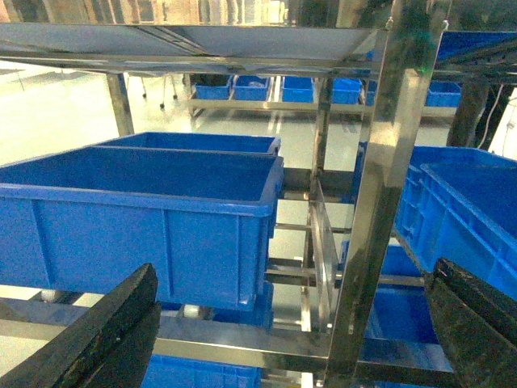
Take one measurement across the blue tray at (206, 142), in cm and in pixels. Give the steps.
Actual size ≈ 47.5 cm
Endpoints: (120, 138), (280, 146)
Size in pixels = √((280 - 120)² + (146 - 138)²) = 160 px
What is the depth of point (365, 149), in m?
0.283
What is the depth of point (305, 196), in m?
1.087
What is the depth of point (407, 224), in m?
0.679
